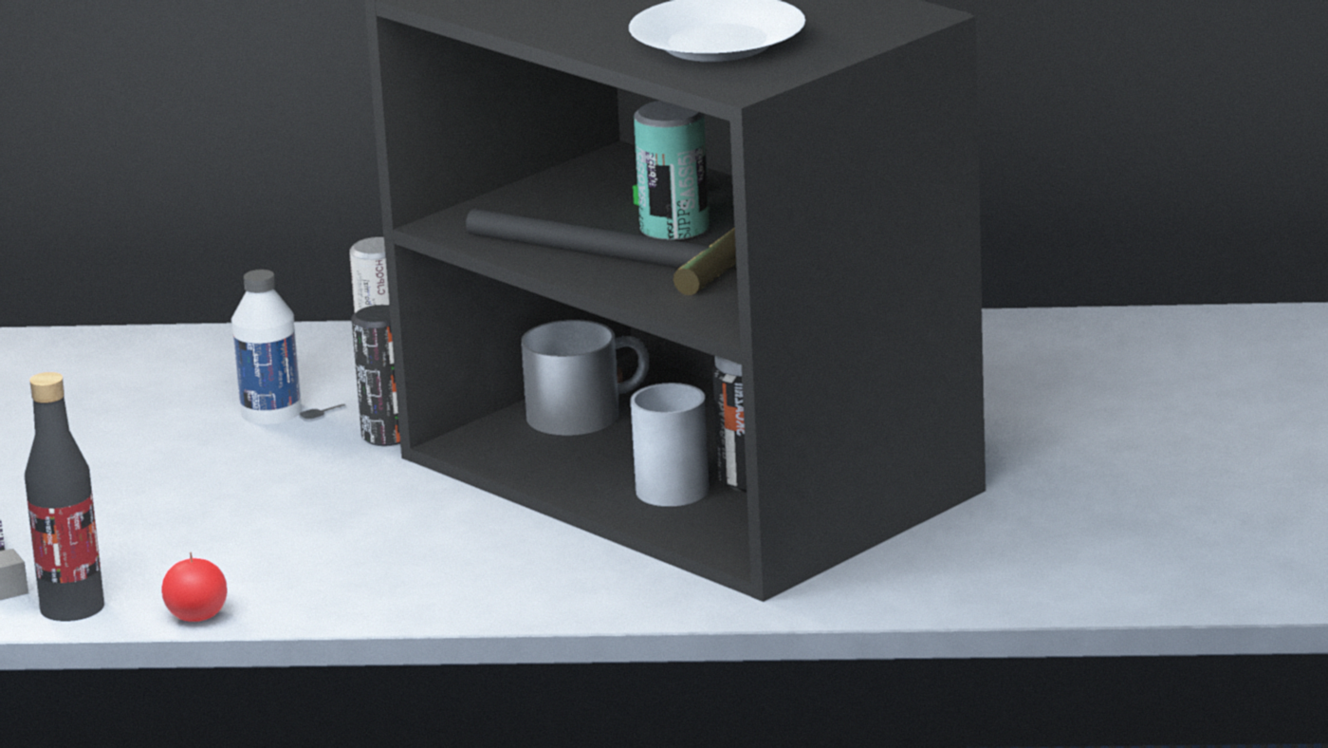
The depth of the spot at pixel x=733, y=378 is 416cm.
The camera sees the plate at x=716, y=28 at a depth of 402cm.
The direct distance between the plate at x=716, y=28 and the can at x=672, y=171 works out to 18cm.
